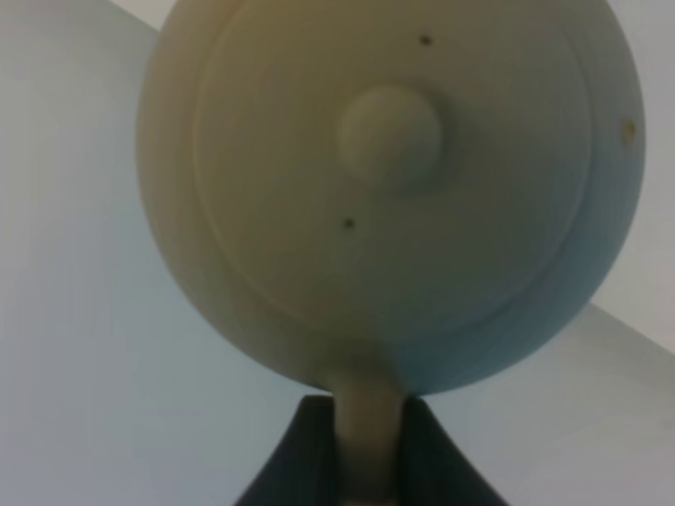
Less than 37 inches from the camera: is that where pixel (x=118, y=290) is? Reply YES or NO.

YES.

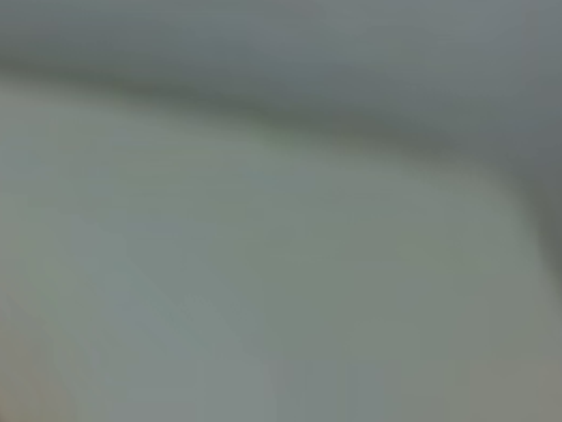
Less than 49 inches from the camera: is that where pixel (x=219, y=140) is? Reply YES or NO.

YES.

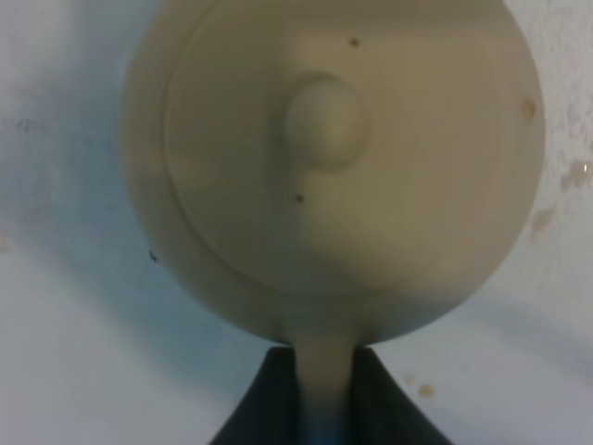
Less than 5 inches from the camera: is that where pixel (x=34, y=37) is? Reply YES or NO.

NO.

